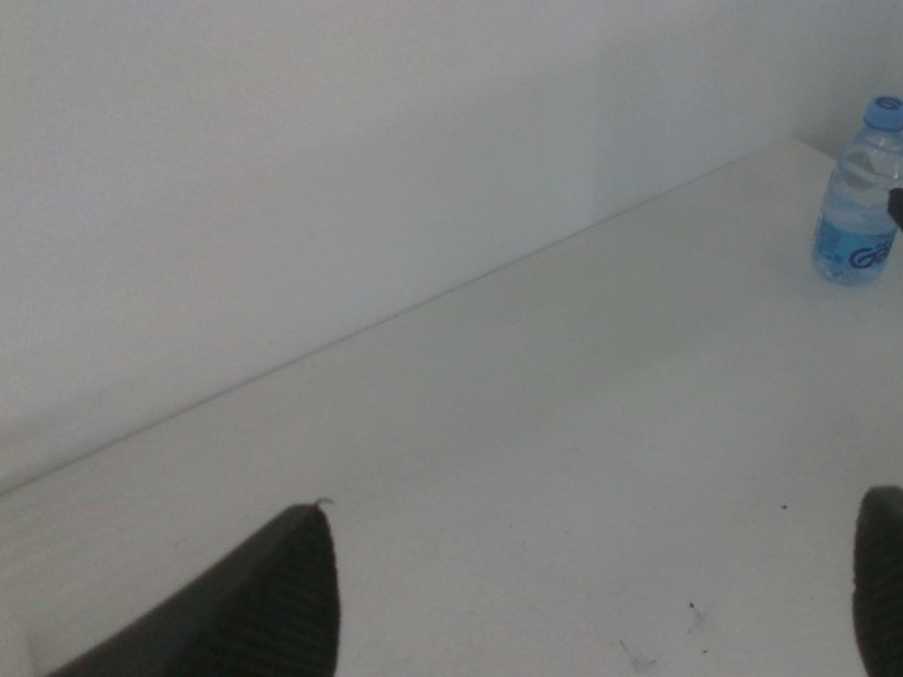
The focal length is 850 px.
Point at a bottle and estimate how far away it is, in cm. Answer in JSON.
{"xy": [855, 234], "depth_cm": 70.9}
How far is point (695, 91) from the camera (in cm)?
80.2
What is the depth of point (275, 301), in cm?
66.2
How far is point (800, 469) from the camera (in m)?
0.609
